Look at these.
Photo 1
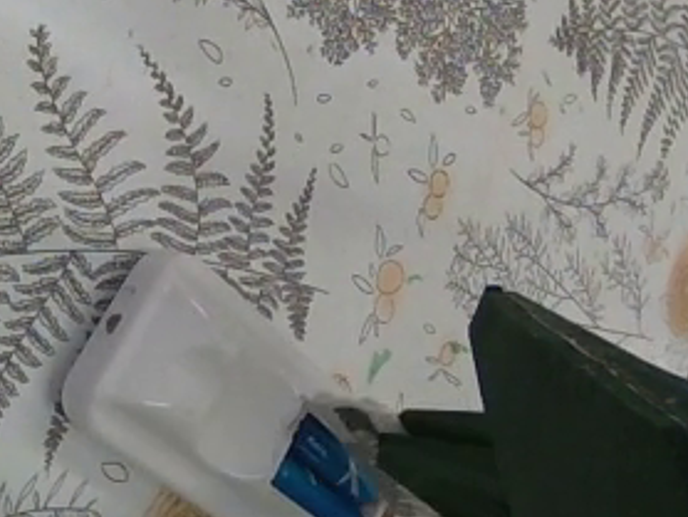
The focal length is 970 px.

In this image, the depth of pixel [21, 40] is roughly 20 centimeters.
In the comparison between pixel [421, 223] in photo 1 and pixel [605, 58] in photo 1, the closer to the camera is pixel [421, 223] in photo 1.
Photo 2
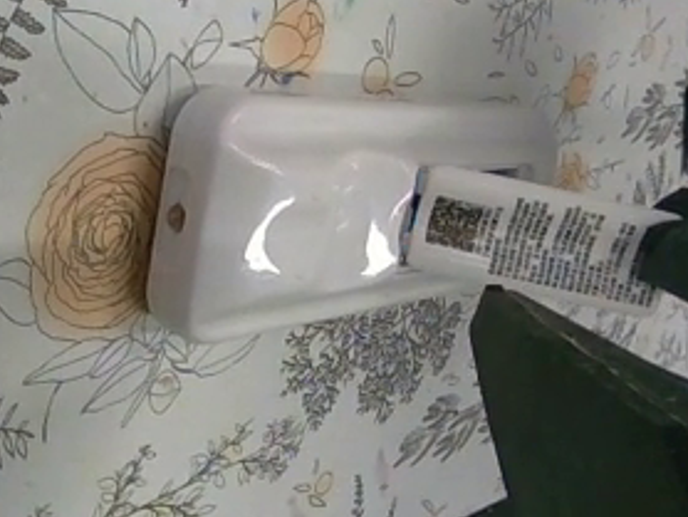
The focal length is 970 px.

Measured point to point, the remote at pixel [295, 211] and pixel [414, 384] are 12 centimeters apart.
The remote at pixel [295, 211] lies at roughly 18 centimeters from the camera.
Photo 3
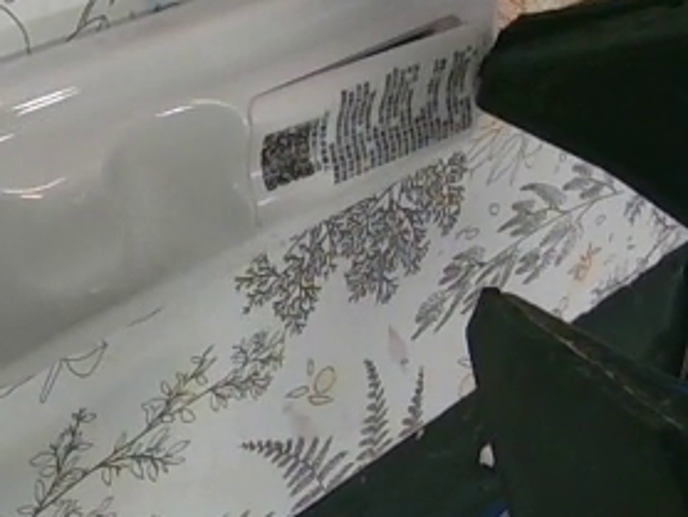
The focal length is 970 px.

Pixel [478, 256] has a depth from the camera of 28 centimeters.
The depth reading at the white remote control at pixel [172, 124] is 15 centimeters.
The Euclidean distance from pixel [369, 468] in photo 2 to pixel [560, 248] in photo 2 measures 10 centimeters.
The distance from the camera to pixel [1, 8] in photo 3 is 14 centimeters.
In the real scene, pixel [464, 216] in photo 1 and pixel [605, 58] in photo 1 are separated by 10 centimeters, point to point.
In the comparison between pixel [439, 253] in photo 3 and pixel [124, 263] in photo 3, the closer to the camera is pixel [124, 263] in photo 3.
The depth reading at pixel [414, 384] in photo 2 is 29 centimeters.
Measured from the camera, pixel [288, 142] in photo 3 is 17 centimeters away.
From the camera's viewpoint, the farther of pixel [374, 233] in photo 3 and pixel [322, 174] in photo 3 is pixel [374, 233] in photo 3.
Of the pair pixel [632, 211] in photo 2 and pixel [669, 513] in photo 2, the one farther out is pixel [632, 211] in photo 2.
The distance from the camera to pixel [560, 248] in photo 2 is 22 centimeters.
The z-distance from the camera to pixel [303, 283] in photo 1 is 28 centimeters.
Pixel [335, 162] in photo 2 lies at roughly 19 centimeters from the camera.
